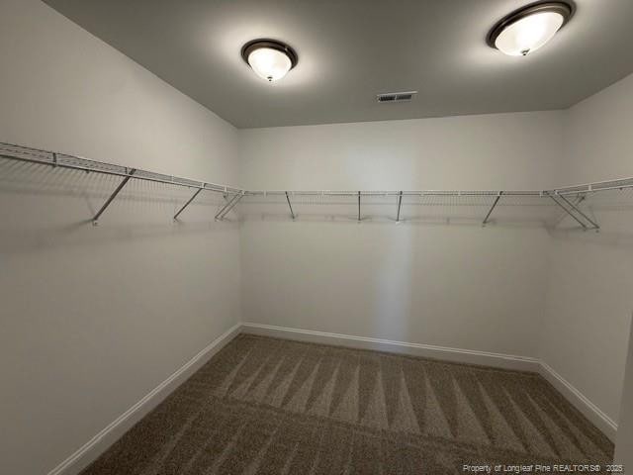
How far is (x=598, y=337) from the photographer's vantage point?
1.75m

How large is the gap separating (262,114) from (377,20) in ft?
4.67

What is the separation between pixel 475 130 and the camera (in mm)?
2266

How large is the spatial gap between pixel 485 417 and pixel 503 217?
5.38 ft

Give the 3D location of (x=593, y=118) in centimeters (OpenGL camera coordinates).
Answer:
(205, 88, -183)

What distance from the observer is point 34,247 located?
114 cm

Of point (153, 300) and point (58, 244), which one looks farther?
point (153, 300)

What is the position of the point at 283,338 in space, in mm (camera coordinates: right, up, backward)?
(-382, -1169, -2848)

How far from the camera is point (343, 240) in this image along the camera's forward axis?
2.62 meters

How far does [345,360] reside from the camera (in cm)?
246

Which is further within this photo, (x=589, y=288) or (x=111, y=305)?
(x=589, y=288)

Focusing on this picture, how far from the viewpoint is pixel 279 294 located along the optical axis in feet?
9.31

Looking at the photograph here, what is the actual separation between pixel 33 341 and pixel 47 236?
0.50 metres

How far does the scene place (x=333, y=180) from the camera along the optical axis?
102 inches

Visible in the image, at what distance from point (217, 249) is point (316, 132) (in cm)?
159

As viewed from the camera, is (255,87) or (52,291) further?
(255,87)

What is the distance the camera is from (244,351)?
8.47ft

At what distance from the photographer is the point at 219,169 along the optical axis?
246 centimetres

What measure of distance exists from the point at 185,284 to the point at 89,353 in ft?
2.50

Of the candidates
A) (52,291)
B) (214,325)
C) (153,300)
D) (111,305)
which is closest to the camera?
(52,291)

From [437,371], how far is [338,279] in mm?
1250

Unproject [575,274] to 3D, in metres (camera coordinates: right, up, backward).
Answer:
(2.05, -0.29, -1.96)

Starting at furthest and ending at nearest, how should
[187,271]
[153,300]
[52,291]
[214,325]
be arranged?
[214,325] → [187,271] → [153,300] → [52,291]
